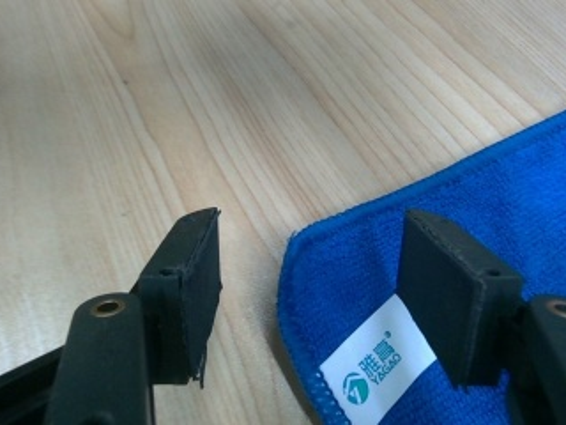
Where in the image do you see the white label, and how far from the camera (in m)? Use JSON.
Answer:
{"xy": [377, 362], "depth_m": 0.112}

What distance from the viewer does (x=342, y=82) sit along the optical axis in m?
0.164

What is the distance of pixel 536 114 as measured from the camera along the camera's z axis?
15.6cm

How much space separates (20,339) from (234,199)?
80 millimetres

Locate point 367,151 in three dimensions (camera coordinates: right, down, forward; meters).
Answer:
(0.032, -0.023, 0.148)

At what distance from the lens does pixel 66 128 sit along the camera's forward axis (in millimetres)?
154

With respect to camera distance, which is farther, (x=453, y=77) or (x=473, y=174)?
(x=453, y=77)

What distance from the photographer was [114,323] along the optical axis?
6.2 centimetres

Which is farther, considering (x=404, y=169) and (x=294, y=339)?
(x=404, y=169)

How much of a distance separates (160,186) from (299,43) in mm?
93

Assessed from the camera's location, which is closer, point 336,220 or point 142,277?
point 142,277

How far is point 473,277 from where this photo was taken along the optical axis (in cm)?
7.1

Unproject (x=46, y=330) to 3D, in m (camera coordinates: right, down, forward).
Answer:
(-0.073, 0.037, 0.117)

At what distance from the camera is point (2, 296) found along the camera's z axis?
0.122m

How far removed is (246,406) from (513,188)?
117mm

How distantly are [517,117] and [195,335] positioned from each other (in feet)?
0.495

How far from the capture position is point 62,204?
138mm

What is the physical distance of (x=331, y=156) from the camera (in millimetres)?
147
